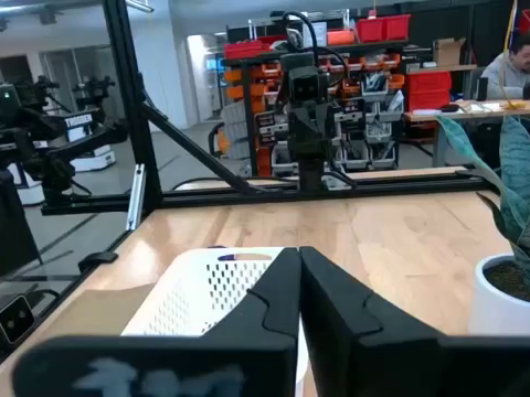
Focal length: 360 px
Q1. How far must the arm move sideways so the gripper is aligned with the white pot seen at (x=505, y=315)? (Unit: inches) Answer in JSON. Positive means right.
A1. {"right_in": 8.0}

